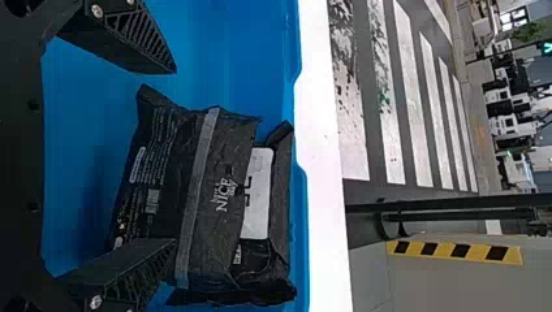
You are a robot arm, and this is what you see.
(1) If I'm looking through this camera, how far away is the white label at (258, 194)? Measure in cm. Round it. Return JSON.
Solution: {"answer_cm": 19}
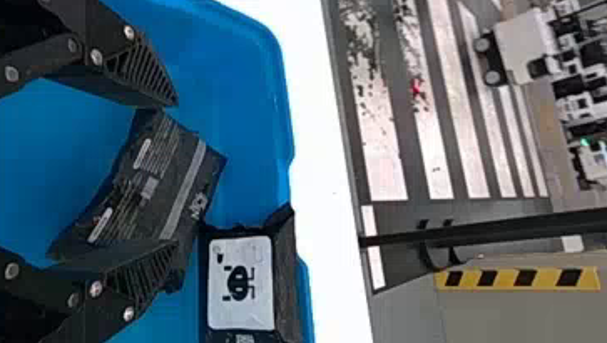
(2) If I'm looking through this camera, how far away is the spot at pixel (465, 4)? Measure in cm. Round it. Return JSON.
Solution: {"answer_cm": 436}
